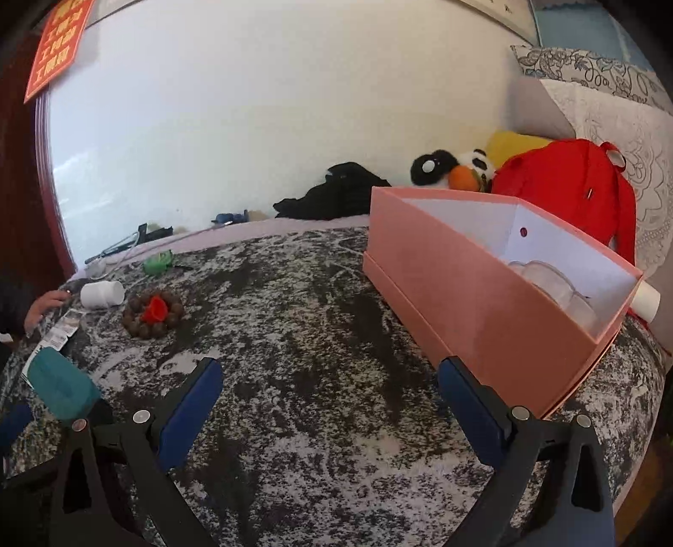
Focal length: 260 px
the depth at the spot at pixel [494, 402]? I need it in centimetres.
6.7 cm
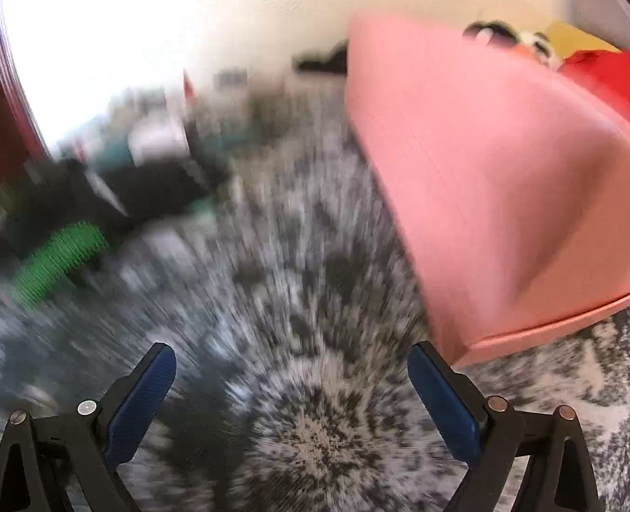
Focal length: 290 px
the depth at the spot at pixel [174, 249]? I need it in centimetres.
16.9 cm
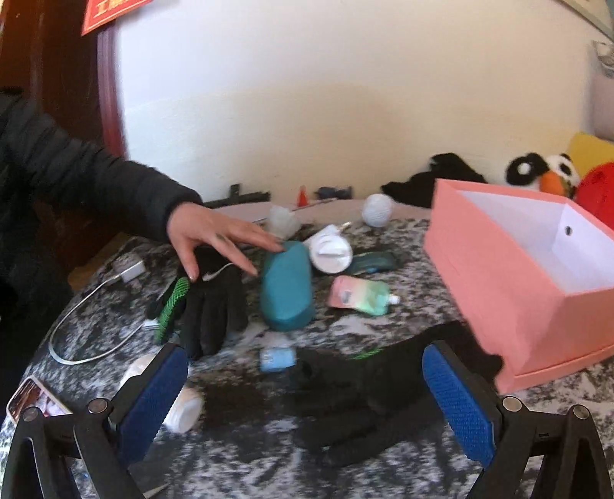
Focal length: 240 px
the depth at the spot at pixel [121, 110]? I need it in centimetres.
66.6 cm
